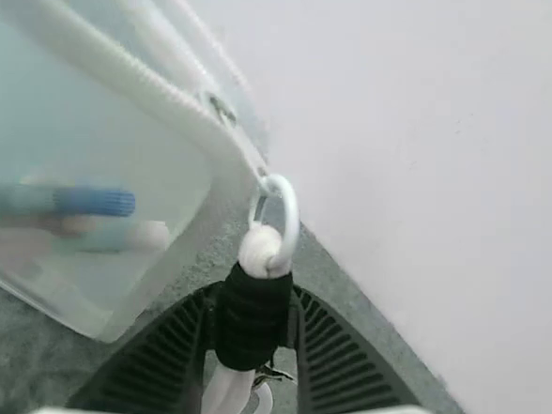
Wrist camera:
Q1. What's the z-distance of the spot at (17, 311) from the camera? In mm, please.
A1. 228 mm

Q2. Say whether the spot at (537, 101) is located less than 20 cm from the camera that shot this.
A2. No

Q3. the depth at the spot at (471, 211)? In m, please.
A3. 0.371 m

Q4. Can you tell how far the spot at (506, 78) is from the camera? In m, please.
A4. 0.346 m

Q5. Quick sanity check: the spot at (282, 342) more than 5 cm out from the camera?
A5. Yes

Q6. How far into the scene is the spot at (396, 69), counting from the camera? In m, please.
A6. 0.394 m

